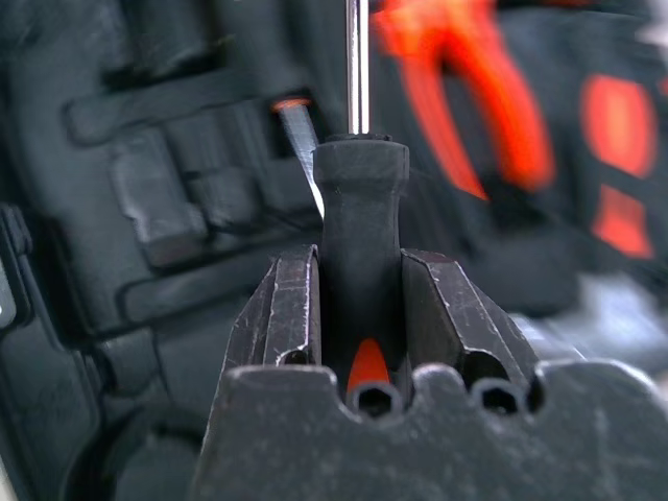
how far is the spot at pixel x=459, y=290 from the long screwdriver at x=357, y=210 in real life Approx. 2.5 centimeters.
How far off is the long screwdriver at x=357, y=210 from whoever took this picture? Approx. 8.3 centimeters.
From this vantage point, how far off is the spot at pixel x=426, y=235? Approx. 15.0 centimeters.
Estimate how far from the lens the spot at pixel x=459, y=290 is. Approx. 7.1 centimeters.
